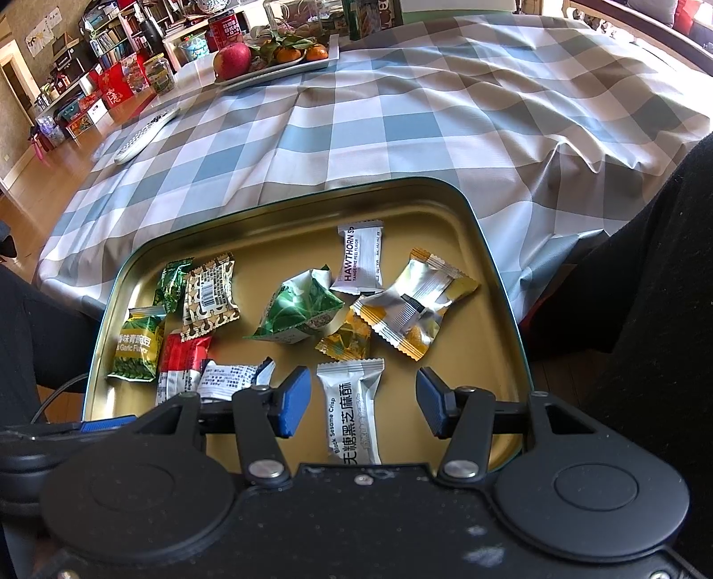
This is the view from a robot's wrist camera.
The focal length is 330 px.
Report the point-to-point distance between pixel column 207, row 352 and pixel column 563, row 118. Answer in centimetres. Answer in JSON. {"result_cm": 44.3}
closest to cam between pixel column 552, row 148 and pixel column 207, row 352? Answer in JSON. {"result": "pixel column 207, row 352"}
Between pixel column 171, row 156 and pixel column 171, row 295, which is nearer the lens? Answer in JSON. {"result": "pixel column 171, row 295"}
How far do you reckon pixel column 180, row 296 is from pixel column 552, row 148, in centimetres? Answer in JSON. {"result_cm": 38.3}
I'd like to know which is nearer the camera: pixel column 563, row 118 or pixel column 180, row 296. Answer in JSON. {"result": "pixel column 180, row 296"}
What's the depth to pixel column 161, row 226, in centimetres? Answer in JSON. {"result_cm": 32.9}
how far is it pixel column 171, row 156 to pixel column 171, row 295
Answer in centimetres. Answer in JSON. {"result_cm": 31.8}
